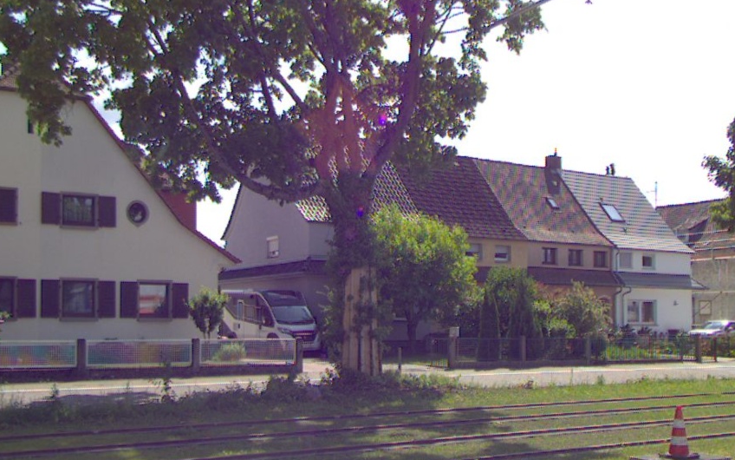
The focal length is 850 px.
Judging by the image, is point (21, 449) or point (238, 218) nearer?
point (21, 449)

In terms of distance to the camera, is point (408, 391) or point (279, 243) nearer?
point (408, 391)

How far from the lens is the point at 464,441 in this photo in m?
10.5

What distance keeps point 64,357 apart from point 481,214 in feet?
88.4

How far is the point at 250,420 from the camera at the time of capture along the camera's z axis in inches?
486

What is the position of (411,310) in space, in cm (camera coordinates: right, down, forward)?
(178, 318, 3512)

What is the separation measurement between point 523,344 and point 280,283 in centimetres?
1070

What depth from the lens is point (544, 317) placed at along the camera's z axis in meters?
32.7

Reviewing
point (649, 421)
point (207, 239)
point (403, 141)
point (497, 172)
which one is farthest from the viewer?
point (497, 172)

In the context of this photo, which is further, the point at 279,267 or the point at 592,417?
the point at 279,267

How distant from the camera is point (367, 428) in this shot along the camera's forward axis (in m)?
11.6

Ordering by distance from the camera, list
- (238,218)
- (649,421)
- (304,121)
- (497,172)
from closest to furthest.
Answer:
(649,421)
(304,121)
(238,218)
(497,172)

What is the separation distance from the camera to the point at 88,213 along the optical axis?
93.7ft

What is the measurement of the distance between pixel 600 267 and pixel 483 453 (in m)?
39.6

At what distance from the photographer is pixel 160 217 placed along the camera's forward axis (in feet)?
97.5

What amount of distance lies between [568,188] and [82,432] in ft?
141

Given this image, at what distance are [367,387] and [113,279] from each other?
1544 cm

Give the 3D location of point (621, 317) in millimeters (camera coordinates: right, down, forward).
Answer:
(13785, 4569, 46698)

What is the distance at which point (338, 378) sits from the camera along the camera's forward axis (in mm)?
17138

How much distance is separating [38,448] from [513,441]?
18.6 ft

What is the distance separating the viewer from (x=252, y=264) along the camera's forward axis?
40870 millimetres

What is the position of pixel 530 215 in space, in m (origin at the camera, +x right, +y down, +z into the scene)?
(8.73, -0.67, 46.69)

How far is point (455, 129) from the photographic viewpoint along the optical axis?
1990 cm
